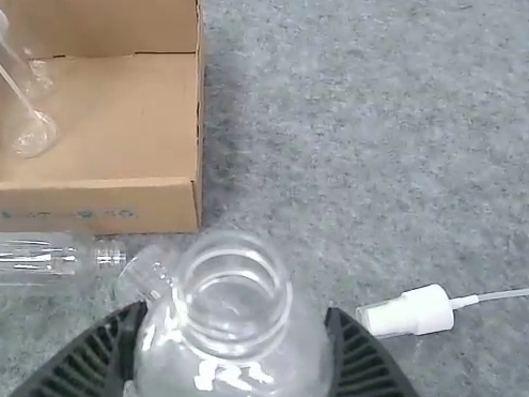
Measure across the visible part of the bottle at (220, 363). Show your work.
Physical span ≈ 4.6 cm
Endpoints: (135, 363), (331, 363)
Span in pixels = 331 − 135 = 196 px
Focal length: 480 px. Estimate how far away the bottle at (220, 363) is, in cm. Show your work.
Depth = focal length × physical span ÷ span in pixels = 480 × 4.6 ÷ 196 = 11.3 cm
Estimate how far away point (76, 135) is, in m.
0.349
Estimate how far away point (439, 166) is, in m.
0.324
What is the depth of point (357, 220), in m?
0.305
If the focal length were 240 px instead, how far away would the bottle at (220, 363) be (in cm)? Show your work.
Depth = focal length × physical span ÷ span in pixels = 240 × 4.6 ÷ 196 = 5.6 cm
